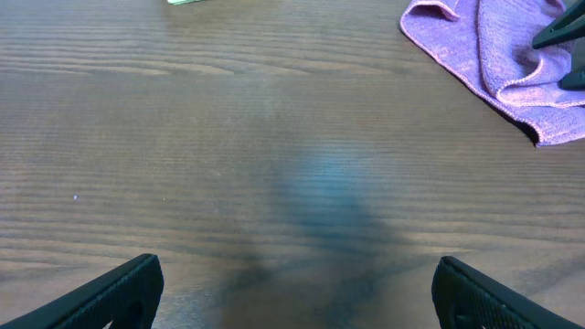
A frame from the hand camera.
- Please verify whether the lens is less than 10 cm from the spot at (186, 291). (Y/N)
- N.
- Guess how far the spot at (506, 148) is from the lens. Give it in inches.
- 9.9 in.
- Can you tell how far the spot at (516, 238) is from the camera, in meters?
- 0.208 m.
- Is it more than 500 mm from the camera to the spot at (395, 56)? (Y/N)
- N.
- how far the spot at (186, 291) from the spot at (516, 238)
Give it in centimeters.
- 22.7 cm.
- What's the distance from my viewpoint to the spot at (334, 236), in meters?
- 0.204 m.
